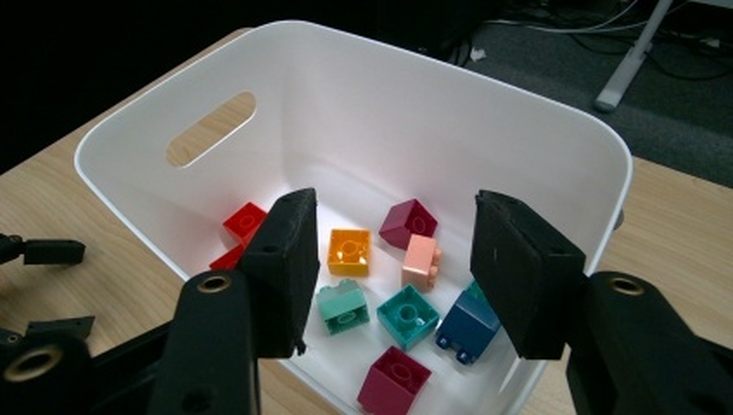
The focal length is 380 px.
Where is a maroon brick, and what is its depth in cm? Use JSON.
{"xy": [408, 222], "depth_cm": 30.2}
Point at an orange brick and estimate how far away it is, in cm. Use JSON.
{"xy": [350, 251], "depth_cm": 30.2}
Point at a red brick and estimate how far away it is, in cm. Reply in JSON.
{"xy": [244, 223], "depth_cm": 32.1}
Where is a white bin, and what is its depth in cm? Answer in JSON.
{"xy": [552, 130], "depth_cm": 20.6}
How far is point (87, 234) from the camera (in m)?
0.36
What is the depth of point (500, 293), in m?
0.09
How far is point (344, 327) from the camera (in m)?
0.27
